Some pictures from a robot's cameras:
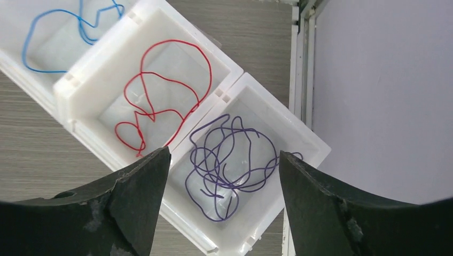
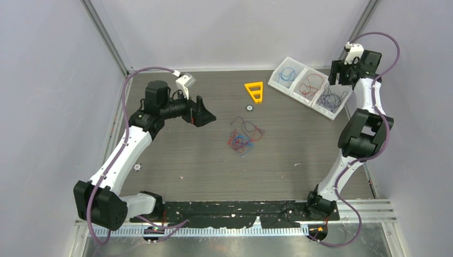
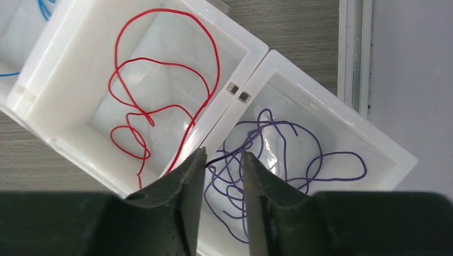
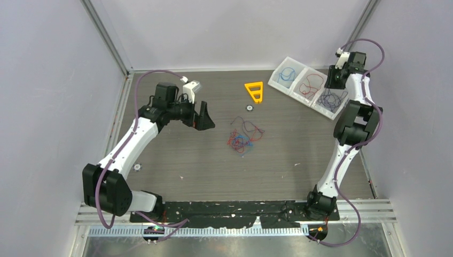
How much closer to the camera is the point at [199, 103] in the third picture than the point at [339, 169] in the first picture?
1.8 inches
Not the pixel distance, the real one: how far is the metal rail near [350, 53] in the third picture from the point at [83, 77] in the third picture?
About 10.5 inches
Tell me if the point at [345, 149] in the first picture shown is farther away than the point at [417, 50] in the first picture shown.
Yes
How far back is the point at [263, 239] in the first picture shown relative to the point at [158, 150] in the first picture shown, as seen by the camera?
About 6.6 inches
